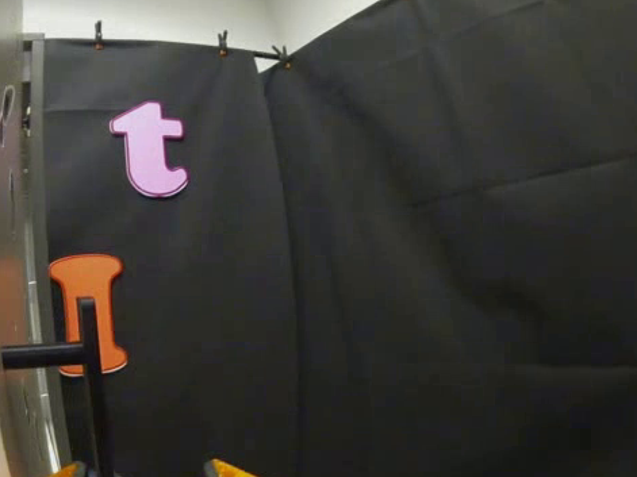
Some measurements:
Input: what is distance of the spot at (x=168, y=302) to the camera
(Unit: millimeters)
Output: approx. 1059 millimeters
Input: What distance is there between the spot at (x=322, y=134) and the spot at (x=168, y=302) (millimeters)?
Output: approx. 694 millimeters
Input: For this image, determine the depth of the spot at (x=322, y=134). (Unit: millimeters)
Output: approx. 1268 millimeters
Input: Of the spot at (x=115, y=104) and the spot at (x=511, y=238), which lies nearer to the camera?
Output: the spot at (x=511, y=238)
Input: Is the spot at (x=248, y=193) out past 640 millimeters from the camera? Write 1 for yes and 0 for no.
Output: 1
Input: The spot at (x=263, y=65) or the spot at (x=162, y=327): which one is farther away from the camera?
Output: the spot at (x=263, y=65)
